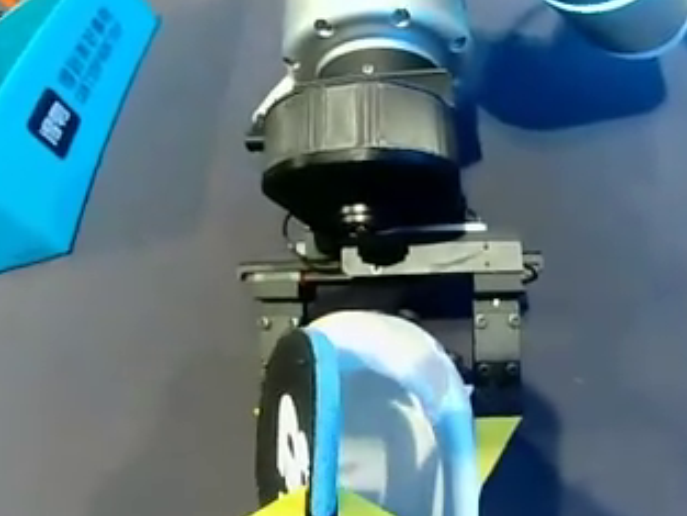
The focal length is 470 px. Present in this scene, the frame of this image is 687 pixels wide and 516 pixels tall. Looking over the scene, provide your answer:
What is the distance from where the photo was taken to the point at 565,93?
310 mm

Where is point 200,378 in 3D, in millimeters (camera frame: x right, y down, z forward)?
(-92, 76, 281)

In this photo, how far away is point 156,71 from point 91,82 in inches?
3.34

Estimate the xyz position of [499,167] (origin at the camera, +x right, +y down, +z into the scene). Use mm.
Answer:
(103, -62, 294)

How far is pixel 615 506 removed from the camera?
0.602ft

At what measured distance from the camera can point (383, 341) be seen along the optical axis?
0.13 m

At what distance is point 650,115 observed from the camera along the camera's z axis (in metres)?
0.28

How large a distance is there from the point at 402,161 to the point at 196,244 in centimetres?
23.7

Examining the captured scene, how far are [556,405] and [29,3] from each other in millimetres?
741

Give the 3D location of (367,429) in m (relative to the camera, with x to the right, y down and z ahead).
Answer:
(0.008, 0.051, 0.132)

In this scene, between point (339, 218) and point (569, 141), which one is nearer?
point (339, 218)

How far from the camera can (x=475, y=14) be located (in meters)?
0.38

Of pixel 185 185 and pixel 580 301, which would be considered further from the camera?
pixel 185 185

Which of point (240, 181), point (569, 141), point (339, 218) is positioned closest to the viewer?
point (339, 218)

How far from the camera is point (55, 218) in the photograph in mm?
358

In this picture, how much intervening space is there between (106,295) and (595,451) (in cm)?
35.7

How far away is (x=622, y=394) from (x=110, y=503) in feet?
1.07

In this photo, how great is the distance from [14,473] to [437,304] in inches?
14.26

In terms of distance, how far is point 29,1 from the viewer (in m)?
0.46

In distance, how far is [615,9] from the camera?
19.5 centimetres

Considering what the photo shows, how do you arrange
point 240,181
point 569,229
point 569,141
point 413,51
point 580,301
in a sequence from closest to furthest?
point 413,51 → point 580,301 → point 569,229 → point 569,141 → point 240,181

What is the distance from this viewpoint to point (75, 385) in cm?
30.6

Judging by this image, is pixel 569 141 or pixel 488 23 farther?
pixel 488 23
